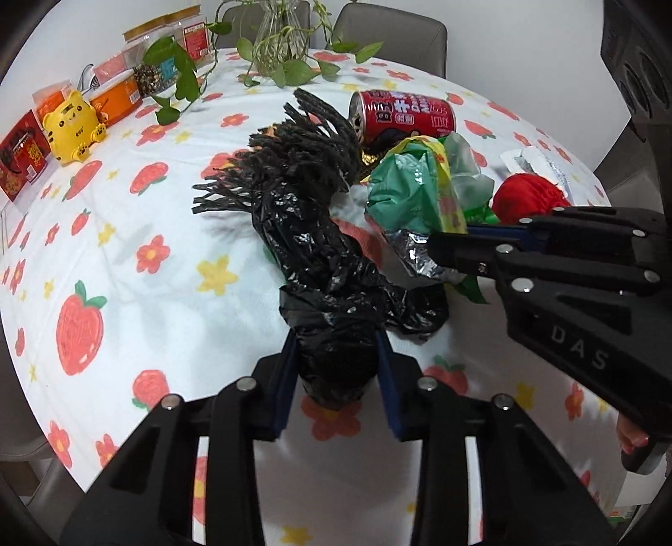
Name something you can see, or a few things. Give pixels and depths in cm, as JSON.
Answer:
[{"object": "black trash bag", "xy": [318, 252], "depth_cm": 11.5}, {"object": "flowered tablecloth", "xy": [126, 260], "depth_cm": 15.9}, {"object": "wrapper", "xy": [416, 189], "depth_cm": 11.4}]

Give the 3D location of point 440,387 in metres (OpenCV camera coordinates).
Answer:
(0.032, 0.036, 0.070)

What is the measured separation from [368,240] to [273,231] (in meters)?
0.083

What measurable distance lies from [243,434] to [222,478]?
0.052 feet

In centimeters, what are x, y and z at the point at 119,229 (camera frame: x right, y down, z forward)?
(-20.1, -4.0, 17.3)

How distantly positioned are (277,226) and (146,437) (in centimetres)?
10.2

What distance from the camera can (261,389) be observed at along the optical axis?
0.244 feet

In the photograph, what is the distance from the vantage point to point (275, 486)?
10.4cm

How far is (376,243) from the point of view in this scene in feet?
0.598

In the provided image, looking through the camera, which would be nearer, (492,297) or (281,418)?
(281,418)

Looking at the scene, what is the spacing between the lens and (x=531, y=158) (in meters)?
0.219

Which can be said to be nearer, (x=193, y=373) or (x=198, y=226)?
(x=193, y=373)

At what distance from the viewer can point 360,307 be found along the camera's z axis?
0.107 metres

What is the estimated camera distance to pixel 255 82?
31.1cm

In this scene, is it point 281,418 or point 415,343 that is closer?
point 281,418

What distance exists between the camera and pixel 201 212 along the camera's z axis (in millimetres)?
185

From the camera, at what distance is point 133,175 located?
0.206 m

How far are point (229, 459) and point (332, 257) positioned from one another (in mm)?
89
